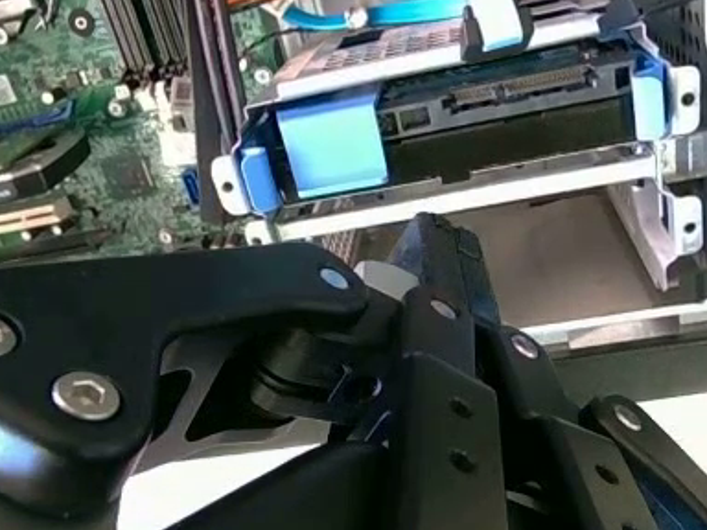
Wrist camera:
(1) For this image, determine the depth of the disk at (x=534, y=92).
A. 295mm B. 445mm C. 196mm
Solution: C
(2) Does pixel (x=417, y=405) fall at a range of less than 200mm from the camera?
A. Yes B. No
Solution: A
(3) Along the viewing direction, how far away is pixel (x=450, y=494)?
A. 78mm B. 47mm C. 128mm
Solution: A
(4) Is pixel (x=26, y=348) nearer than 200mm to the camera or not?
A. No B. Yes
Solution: B
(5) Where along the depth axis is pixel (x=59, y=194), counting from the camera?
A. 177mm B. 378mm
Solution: B
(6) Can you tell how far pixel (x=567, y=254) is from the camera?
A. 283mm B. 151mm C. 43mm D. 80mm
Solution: A
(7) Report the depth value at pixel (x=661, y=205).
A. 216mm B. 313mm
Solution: A
